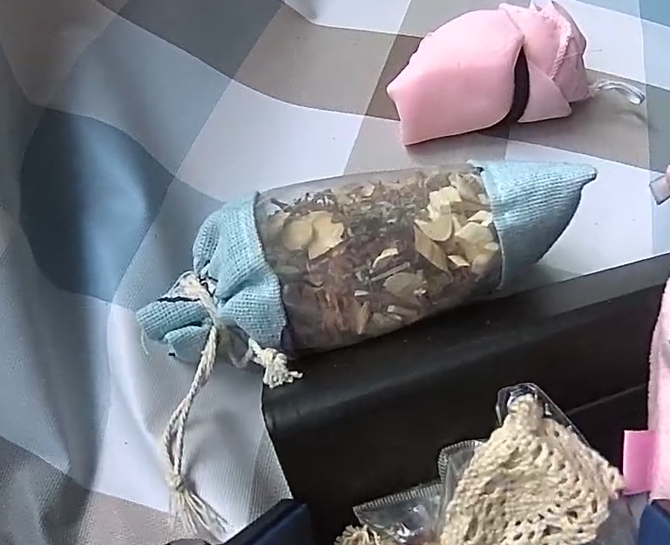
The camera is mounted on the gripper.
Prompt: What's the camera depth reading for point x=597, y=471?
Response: It's roughly 0.13 m from the lens.

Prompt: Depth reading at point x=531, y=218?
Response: 0.16 m from the camera.

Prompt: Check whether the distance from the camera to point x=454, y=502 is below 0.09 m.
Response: no

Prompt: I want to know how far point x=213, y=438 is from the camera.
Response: Estimated at 0.19 m.

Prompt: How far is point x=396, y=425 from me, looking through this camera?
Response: Approximately 0.15 m.

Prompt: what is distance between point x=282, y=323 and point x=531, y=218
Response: Around 0.07 m, point to point.

